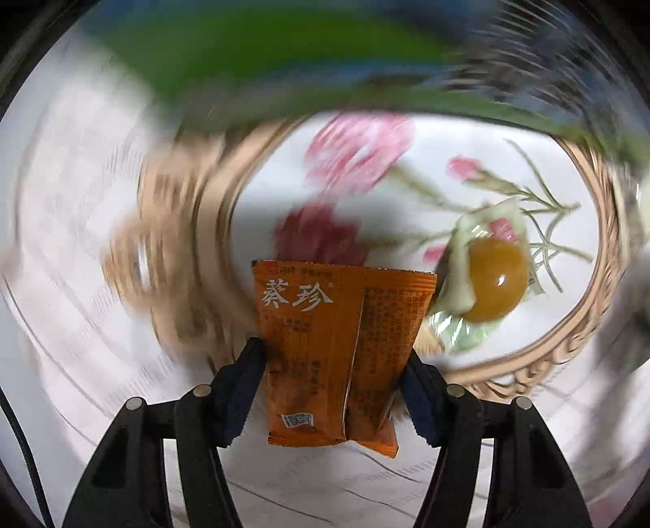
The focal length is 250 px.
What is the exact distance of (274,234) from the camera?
0.322 feet

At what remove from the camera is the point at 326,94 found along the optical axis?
7.7cm

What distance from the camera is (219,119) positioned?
8.4cm

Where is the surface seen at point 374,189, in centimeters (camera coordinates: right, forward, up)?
(1.9, 9.3, 3.3)

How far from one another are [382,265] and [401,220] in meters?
0.019

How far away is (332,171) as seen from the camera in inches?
3.62

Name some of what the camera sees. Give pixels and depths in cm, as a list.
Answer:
- orange packet (325, 349): 8.8 cm

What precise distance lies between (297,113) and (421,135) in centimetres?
5.1

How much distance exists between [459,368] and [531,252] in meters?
0.068

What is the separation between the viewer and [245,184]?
9.4cm

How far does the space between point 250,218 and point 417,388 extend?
0.090 m

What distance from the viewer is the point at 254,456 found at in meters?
0.127

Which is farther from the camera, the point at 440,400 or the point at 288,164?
the point at 288,164

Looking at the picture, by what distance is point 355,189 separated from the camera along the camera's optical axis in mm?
93

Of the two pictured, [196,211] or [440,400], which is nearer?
[440,400]

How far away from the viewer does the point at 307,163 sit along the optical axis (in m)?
0.092

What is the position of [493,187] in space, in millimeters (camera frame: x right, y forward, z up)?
(75, 88, 39)
